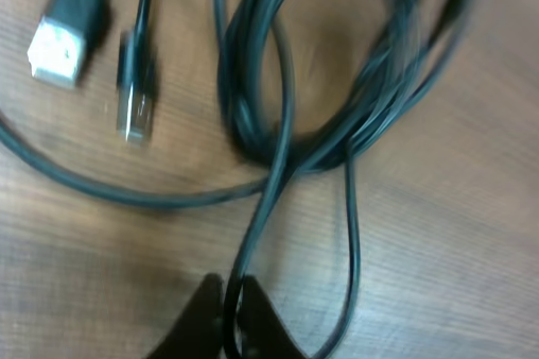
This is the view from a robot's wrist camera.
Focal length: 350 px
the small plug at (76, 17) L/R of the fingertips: Left
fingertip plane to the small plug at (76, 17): 4.0 centimeters
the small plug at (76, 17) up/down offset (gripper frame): 6.8 centimeters up
